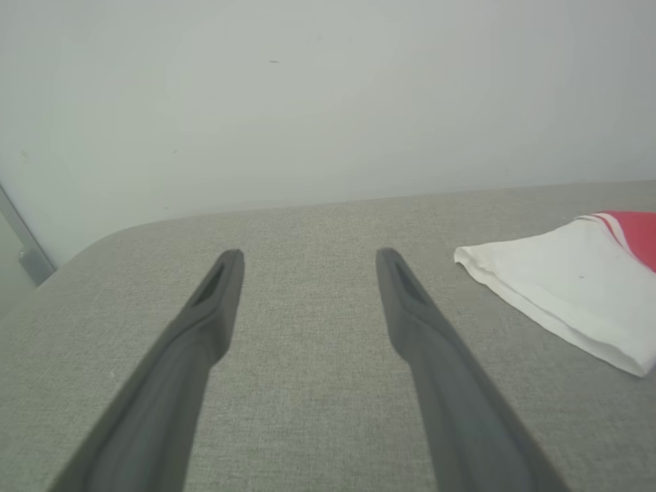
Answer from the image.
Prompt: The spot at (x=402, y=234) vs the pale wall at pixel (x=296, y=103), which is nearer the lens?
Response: the spot at (x=402, y=234)

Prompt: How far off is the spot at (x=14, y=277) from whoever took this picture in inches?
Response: roughly 26.4in

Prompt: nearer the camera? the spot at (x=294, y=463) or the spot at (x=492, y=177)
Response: the spot at (x=294, y=463)

